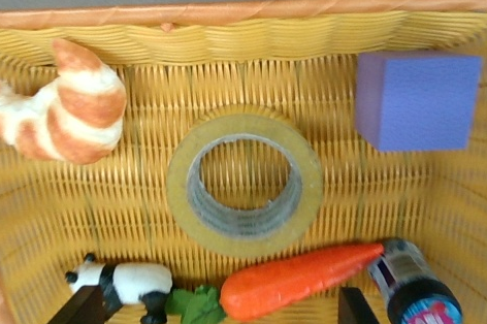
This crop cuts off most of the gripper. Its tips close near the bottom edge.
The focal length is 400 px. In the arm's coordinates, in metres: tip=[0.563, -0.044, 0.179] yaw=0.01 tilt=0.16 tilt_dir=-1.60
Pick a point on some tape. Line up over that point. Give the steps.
Tape: pixel (229, 231)
Going straight down, the gripper lands at: (235, 179)
Gap right in the image ≈ -0.003 m
Gap up in the image ≈ -0.028 m
Image right, in the arm's axes = (cos(yaw), sin(yaw)) = (cos(0.01), sin(0.01)) = (1.000, 0.010)
Image up, in the arm's axes = (-sin(yaw), cos(yaw)) = (-0.010, 1.000)
Move = gap right * image right + gap up * image up = -0.003 * (1.000, 0.010) + (-0.028) * (-0.010, 1.000) = (-0.003, -0.028) m
Goal = tip + move = (0.563, -0.044) + (-0.003, -0.028) = (0.560, -0.072) m
Length of the move = sqrt((-0.003)^2 + (-0.028)^2) = 0.028 m
Lined up before moving (within 0.02 m)? 0.028 >= 0.02, so no
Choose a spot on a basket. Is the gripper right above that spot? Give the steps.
Basket: pixel (282, 56)
Going straight down, the gripper lands at: (235, 179)
Gap right in the image ≈ 0.038 m
Gap up in the image ≈ 0.102 m
Image right, in the arm's axes = (cos(yaw), sin(yaw)) = (cos(0.01), sin(0.01)) = (1.000, 0.010)
Image up, in the arm's axes = (-sin(yaw), cos(yaw)) = (-0.010, 1.000)
Move = gap right * image right + gap up * image up = 0.038 * (1.000, 0.010) + 0.102 * (-0.010, 1.000) = (0.037, 0.102) m
Goal = tip + move = (0.563, -0.044) + (0.037, 0.102) = (0.600, 0.058) m
Length of the move = sqrt(0.037^2 + 0.102^2) = 0.109 m
Lined up (within 0.02 m)? 0.109 >= 0.02, so no
